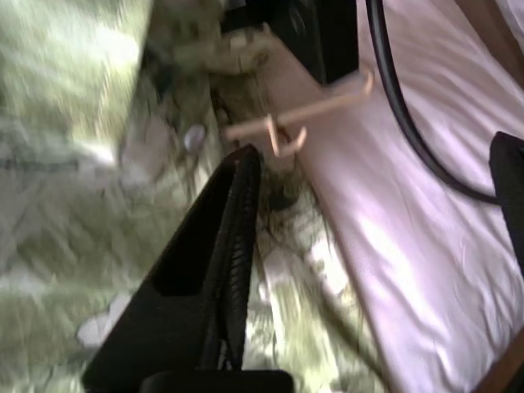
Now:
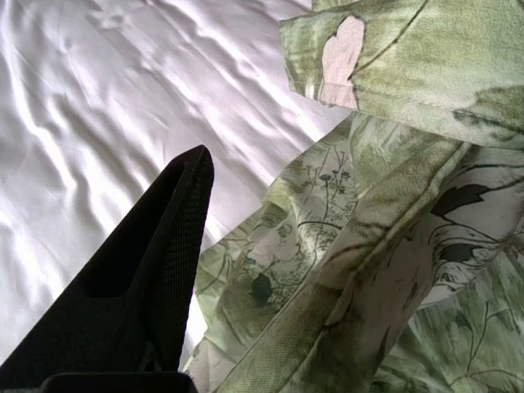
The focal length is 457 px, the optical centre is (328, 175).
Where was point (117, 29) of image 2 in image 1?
out of view
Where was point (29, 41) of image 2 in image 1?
out of view
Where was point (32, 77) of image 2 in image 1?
out of view
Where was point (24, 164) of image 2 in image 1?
out of view
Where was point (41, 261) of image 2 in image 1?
out of view
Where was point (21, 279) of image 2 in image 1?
out of view
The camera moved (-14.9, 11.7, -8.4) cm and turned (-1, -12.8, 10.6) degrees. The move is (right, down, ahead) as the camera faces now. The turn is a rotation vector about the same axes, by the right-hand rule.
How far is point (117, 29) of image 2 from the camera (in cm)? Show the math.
Match in image 1: out of view, so can't triangulate
Estimated depth ≈ 46.3 cm
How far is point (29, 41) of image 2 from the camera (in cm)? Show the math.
Match in image 1: out of view, so can't triangulate
Estimated depth ≈ 45.0 cm
